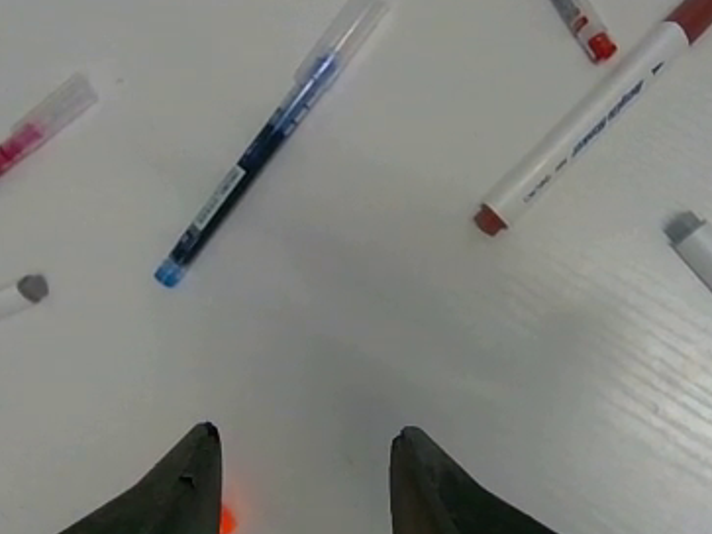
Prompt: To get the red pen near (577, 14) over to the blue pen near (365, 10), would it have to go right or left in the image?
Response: left

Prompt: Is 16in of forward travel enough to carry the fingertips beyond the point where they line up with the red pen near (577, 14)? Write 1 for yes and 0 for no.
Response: 1

